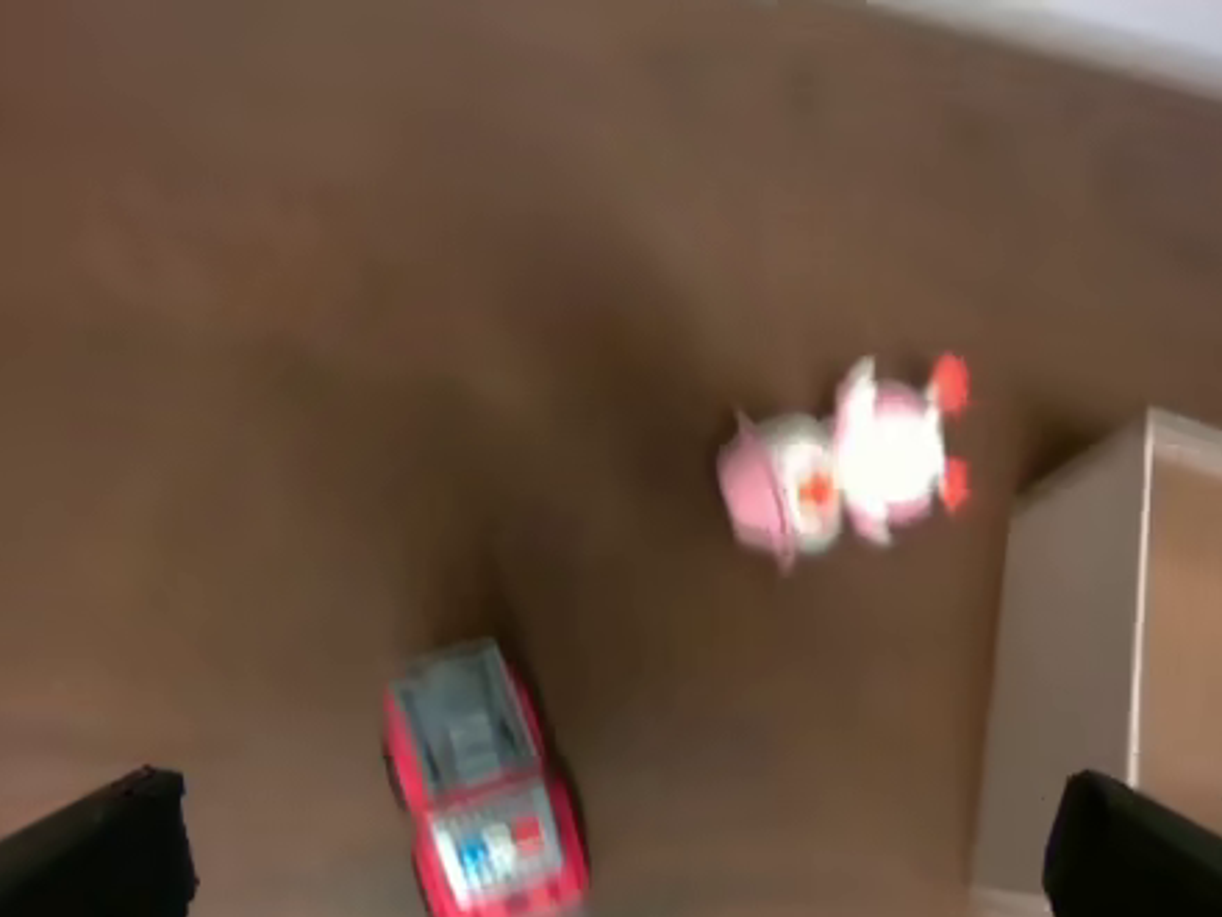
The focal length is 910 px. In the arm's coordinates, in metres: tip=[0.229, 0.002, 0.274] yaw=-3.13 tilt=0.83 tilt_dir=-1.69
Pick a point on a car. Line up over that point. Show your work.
Car: at (479, 782)
Where the gripper would land: (509, 840)
Gap right in the image: about -0.012 m
Gap up in the image: about 0.018 m
Image right, in the arm's axes = (cos(yaw), sin(yaw)) = (cos(-3.13), sin(-3.13)) = (-1.000, -0.012)
Image up, in the arm's axes = (-sin(yaw), cos(yaw)) = (0.012, -1.000)
Move = gap right * image right + gap up * image up = -0.012 * (-1.000, -0.012) + 0.018 * (0.012, -1.000) = (0.012, -0.018) m
New position = tip + move = (0.229, 0.002) + (0.012, -0.018) = (0.241, -0.016) m
Distance to move = sqrt(0.012^2 + (-0.018)^2) = 0.022 m
Lined up already (within 0.02 m)? 0.022 >= 0.02, so no
